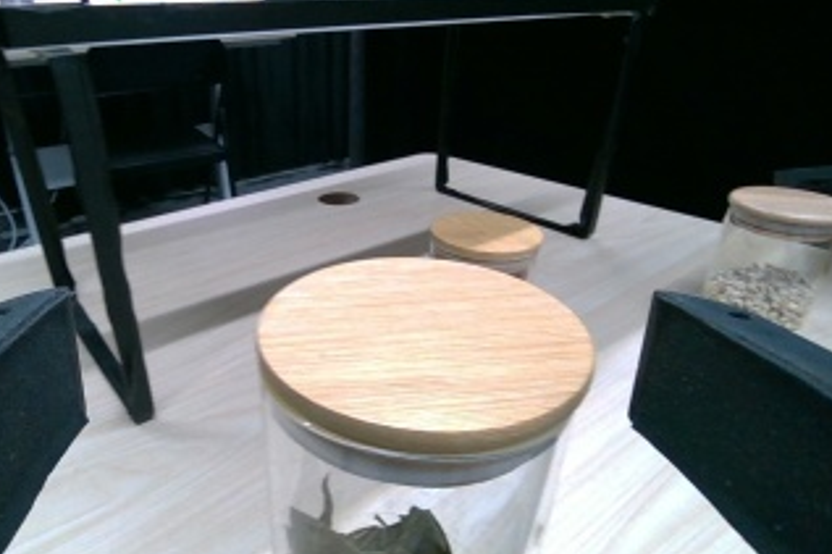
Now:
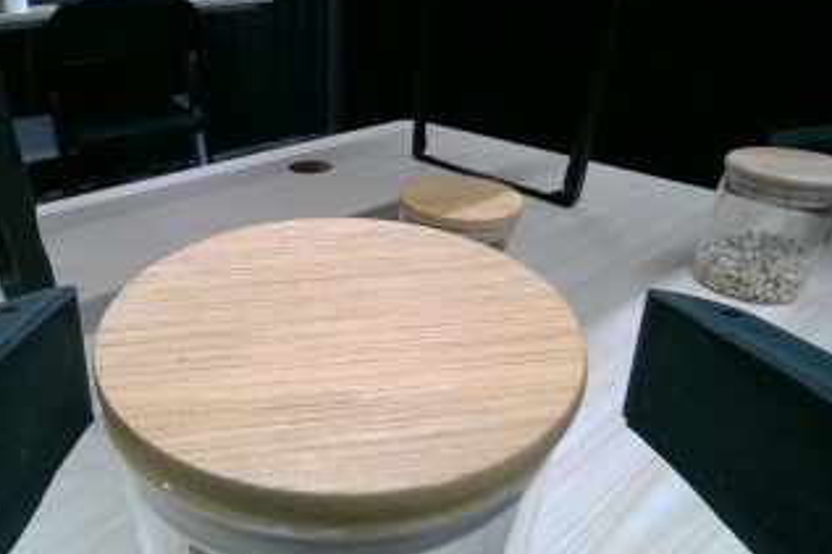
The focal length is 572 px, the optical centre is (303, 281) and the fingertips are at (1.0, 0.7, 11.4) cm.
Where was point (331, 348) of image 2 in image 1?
[421, 349]
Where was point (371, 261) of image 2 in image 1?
[439, 290]
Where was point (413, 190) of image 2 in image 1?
[443, 225]
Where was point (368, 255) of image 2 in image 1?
[436, 287]
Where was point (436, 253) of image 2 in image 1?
[486, 285]
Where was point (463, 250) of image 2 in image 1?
[504, 283]
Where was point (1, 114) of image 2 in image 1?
[100, 160]
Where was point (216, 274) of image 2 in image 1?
[329, 299]
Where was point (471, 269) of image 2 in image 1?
[512, 297]
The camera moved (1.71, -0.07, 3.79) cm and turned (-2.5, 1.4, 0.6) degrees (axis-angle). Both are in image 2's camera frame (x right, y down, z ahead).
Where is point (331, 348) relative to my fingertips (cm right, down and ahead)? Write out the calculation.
Match in image 1: (421, 349)
Lens distortion: small
With the camera's turn undone = (421, 349) rotated by (2.5, -1.4, -0.6) degrees = (407, 322)
Shift in x = 407 - 331 = 76 px
Pixels from centre = 407 - 303 = 104 px
Depth = (focal length * move right - pixels from centre * move ahead) / shift = (572 * 1.71 - 104 * 3.79) / 76 = (978.12 - 394.16) / 76 = 583.96 / 76 = 7.7 cm
Right of the camera = (x - centre x) * depth / focal length = (331 - 303) * 7.7 / 572 = 0.4 cm
Down from the camera = (y - centre y) * depth / focal length = (348 - 281) * 7.7 / 572 = 0.9 cm
From the fingertips = (right, down, depth) - fingertips = (0.4, 0.9, 7.7) - (1.0, 0.7, 11.4) = (-0.6, 0.2, -3.7) cm
Is that point where the fingertips would close? maybe
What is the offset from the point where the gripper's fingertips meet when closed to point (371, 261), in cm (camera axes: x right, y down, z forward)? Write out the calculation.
Match in image 1: (439, 290)
Lens distortion: small
With the camera's turn undone = (439, 290) rotated by (2.5, -1.4, -0.6) degrees = (424, 264)
Shift in x = 424 - 371 = 53 px
Pixels from centre = 424 - 303 = 121 px
Depth = (focal length * move right - pixels from centre * move ahead) / shift = (572 * 1.71 - 121 * 3.79) / 53 = (978.12 - 458.59) / 53 = 519.53 / 53 = 9.8 cm
Right of the camera = (x - centre x) * depth / focal length = (371 - 303) * 9.8 / 572 = 1.2 cm
Down from the camera = (y - centre y) * depth / focal length = (261 - 281) * 9.8 / 572 = -0.3 cm
From the fingertips = (right, down, depth) - fingertips = (1.2, -0.3, 9.8) - (1.0, 0.7, 11.4) = (0.2, -1.0, -1.6) cm
Is that point where the fingertips would close? maybe
